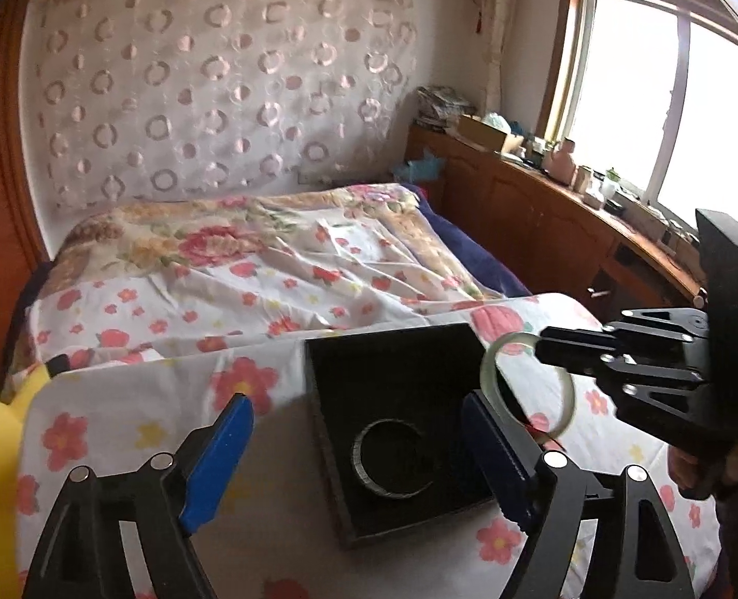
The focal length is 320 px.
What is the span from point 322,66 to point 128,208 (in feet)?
4.358

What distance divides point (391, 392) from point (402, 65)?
2.139 metres

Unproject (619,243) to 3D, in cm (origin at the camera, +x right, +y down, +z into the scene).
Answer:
(102.1, -23.9, 98.8)

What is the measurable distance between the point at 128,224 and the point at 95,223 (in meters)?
0.151

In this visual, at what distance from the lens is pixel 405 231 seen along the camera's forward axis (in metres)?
1.087

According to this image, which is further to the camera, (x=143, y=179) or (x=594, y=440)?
(x=143, y=179)

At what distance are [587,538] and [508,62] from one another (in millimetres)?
2361

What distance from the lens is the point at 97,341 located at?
0.486 meters

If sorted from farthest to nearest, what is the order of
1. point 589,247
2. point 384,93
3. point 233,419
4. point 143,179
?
point 384,93 > point 143,179 > point 589,247 > point 233,419

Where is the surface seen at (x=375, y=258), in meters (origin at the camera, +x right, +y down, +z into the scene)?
(0.021, -0.120, 0.928)

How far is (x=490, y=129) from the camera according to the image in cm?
147.8

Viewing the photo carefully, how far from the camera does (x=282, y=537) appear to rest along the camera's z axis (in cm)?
14.8

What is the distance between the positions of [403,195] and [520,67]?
1.384 metres

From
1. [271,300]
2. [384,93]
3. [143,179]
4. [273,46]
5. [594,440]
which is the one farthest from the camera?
[384,93]

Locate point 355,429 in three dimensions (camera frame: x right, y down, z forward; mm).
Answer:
(-9, 93, 214)

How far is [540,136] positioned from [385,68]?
1.042 metres

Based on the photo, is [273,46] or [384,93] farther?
[384,93]

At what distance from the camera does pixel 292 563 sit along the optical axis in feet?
0.445

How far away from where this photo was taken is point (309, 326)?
64.0cm

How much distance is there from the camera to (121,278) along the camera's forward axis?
660 millimetres

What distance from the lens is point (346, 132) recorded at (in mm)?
1818

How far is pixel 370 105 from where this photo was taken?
1.756 metres

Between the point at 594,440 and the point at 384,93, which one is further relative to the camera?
the point at 384,93
